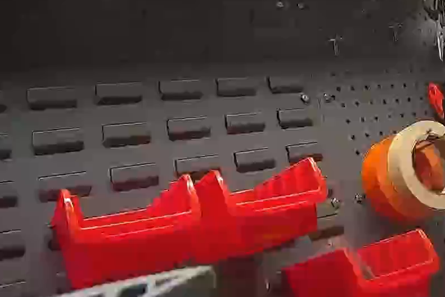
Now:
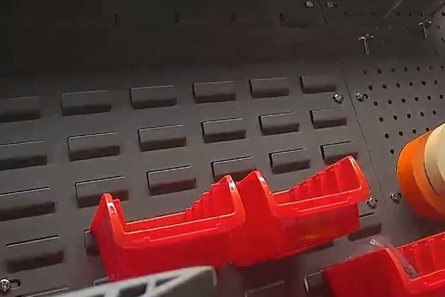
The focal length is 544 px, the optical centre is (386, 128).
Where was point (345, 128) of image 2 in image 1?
[312, 129]
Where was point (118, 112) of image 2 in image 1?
[83, 108]
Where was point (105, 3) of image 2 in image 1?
out of view
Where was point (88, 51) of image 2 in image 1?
[56, 47]
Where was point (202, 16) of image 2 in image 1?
[171, 14]
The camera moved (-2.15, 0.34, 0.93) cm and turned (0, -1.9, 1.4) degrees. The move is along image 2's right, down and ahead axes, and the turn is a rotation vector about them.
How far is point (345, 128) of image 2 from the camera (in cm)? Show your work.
In image 1: (312, 129)
Lens distortion: small
With the camera's turn undone = (312, 129) rotated by (0, 1.9, -1.4) degrees = (330, 131)
Parallax in x = 330 - 345 = -15 px
Pixels from centre = 330 - 386 = -56 px
Depth = (focal length * move right - pixels from centre * move ahead) / parallax = (544 * (-2.15) - (-56) * 0.93) / (-15) = (-1169.6 - (-52.08)) / (-15) = -1117.52 / (-15) = 74.5 cm
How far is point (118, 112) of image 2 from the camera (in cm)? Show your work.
In image 1: (83, 108)
Lens distortion: too large to triangulate
Depth by eye: about 58.7 cm
